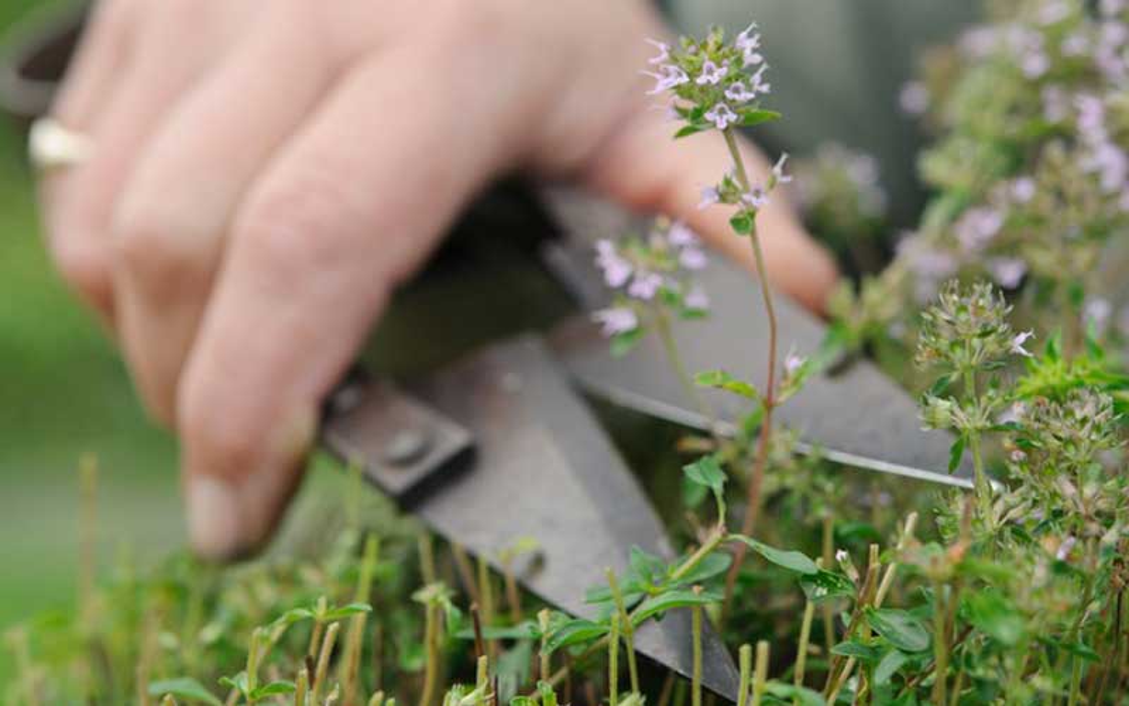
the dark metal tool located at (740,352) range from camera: 0.352 m
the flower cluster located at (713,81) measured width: 0.017 m
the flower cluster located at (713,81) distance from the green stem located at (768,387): 0.051 m
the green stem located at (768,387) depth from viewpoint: 0.288 m
